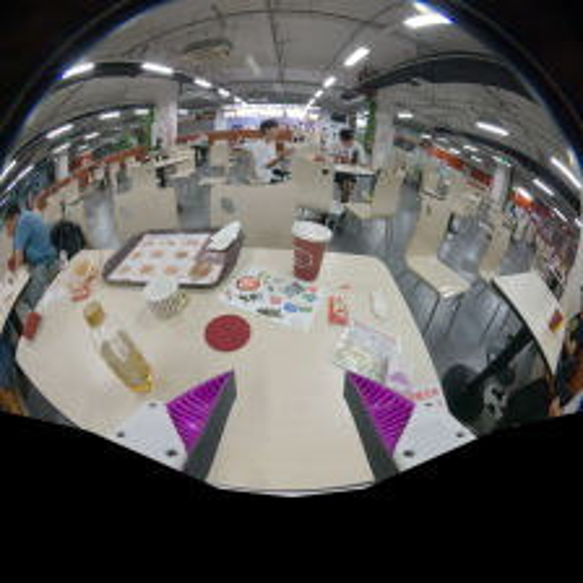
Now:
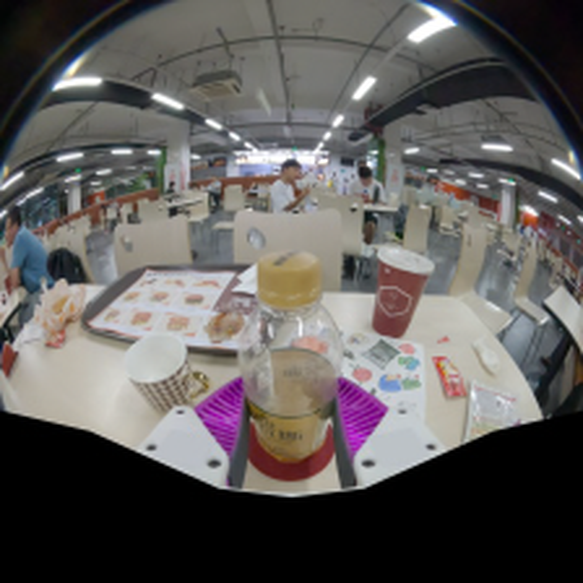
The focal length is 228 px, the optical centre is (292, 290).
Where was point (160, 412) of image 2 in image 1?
[161, 320]
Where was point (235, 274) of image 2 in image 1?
[209, 235]
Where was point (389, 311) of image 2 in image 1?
[299, 263]
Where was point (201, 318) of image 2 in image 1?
[186, 266]
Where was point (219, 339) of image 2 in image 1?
[196, 278]
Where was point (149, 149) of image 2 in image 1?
[137, 109]
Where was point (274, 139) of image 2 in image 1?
[264, 94]
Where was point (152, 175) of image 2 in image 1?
[139, 132]
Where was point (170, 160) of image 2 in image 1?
[157, 118]
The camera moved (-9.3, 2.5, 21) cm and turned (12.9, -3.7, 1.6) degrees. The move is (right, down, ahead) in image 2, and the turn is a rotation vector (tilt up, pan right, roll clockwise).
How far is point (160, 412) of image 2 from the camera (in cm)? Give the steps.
Match in image 1: (161, 320)
Lens distortion: too large to triangulate
Depth by eye ≈ 19.5 cm
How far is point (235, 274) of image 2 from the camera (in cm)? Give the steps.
Match in image 1: (209, 235)
Lens distortion: too large to triangulate
Depth by eye ≈ 50.7 cm
